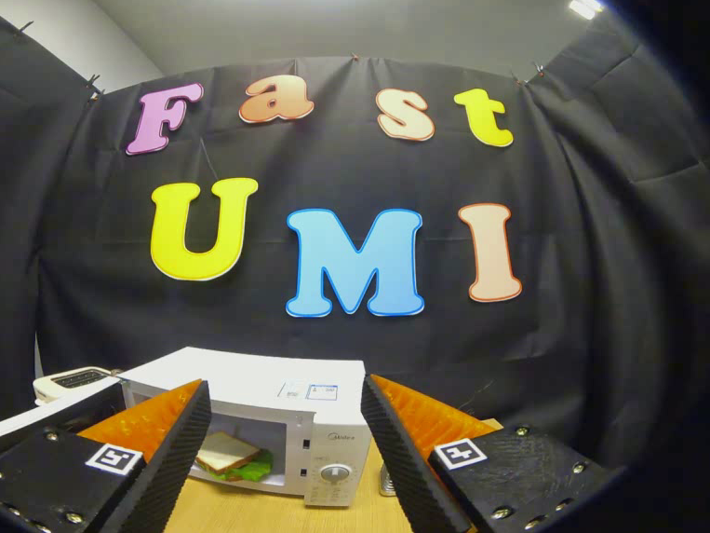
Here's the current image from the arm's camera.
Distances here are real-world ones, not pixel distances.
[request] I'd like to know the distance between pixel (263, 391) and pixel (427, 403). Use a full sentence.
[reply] Taking depth into account, pixel (263, 391) and pixel (427, 403) are 0.347m apart.
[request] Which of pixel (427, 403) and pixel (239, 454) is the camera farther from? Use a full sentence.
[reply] In this photo, of pixel (427, 403) and pixel (239, 454), the more distant one is pixel (239, 454).
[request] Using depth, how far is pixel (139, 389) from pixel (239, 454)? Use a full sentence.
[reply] Pixel (239, 454) lies at a distance from pixel (139, 389) of about 0.209m.
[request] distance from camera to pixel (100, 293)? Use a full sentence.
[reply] Pixel (100, 293) appears at a camera distance of 0.628m.
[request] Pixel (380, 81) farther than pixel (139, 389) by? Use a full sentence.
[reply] Pixel (380, 81) sits deeper in the scene than pixel (139, 389), by 0.491m.
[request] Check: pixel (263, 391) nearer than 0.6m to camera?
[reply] Yes
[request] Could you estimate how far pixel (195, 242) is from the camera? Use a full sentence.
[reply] Along the camera's viewing axis, pixel (195, 242) is 0.697m out.
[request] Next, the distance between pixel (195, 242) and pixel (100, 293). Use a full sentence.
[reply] A straight line from pixel (195, 242) to pixel (100, 293) would be 0.363m long.
